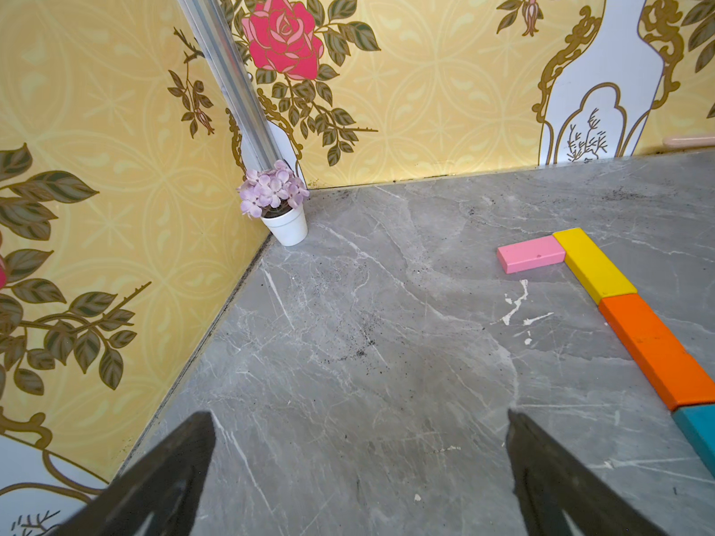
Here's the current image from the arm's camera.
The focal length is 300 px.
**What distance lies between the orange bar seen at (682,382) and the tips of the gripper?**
Roughly 265 mm

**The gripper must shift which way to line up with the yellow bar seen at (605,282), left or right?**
Right

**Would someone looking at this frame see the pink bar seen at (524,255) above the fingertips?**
Yes

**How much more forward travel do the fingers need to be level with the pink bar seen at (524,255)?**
Roughly 233 mm

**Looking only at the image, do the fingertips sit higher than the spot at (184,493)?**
Yes

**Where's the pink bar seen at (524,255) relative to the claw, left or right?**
Right

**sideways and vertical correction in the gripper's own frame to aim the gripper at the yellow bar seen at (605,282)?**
238 mm to the right and 57 mm down

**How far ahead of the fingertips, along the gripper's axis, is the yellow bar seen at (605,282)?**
Roughly 181 mm

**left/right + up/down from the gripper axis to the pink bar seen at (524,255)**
189 mm to the right and 56 mm down

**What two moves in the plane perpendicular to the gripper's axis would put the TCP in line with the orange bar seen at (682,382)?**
235 mm to the right and 82 mm down

